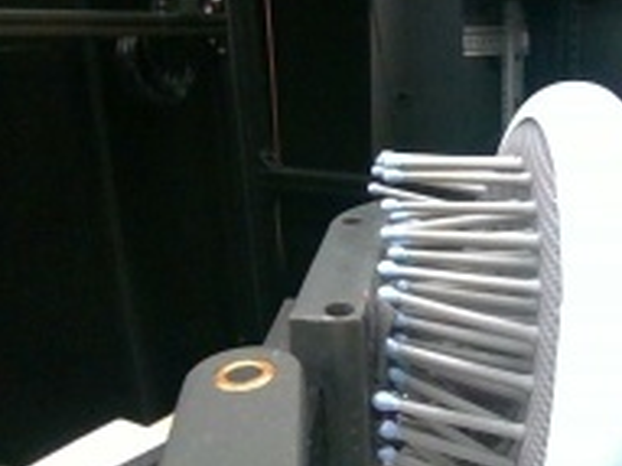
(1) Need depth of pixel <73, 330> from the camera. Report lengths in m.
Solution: 1.4
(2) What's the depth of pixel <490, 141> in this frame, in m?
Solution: 2.0
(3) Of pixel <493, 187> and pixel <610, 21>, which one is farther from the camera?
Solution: pixel <610, 21>
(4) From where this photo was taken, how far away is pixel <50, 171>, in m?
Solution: 1.4
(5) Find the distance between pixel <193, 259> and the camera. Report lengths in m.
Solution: 1.6
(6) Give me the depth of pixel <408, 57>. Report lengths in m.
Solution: 1.5
